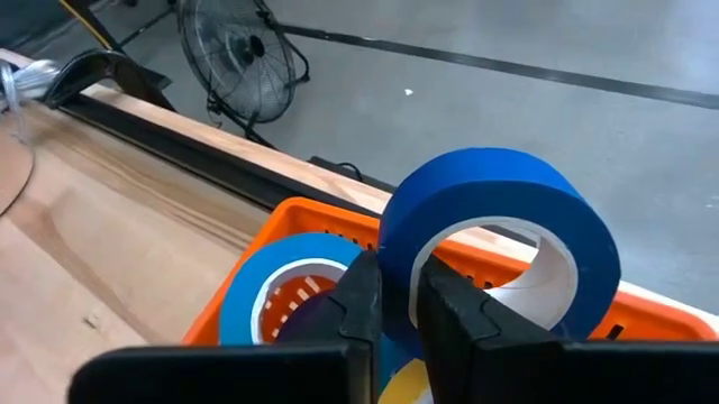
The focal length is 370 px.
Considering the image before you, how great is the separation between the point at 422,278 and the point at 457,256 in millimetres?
48

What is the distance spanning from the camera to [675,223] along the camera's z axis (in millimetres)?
1003

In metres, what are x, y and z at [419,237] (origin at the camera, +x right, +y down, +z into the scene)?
(0.013, 0.008, 0.089)

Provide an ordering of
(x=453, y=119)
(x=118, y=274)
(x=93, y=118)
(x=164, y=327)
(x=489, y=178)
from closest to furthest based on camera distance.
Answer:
(x=489, y=178) < (x=164, y=327) < (x=118, y=274) < (x=93, y=118) < (x=453, y=119)

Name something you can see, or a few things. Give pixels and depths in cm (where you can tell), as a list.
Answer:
- blue tape roll (500,212): 8.6 cm
- orange basket (281,230)

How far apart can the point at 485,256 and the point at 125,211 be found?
0.824 feet

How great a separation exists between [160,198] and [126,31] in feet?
9.07

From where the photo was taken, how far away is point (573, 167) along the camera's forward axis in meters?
1.18

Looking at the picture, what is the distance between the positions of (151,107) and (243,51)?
133.3 centimetres

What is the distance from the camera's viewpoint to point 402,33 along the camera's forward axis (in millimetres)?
1861

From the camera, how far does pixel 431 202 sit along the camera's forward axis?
3.39 inches

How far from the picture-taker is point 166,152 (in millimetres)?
271

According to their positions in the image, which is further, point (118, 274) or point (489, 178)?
point (118, 274)

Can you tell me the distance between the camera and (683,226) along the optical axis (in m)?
0.99

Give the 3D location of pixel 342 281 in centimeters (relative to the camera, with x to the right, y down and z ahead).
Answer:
(-0.6, 1.8, 8.4)

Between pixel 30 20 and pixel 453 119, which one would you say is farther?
pixel 30 20

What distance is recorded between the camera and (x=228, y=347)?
0.04 metres

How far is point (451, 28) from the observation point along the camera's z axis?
1789 millimetres
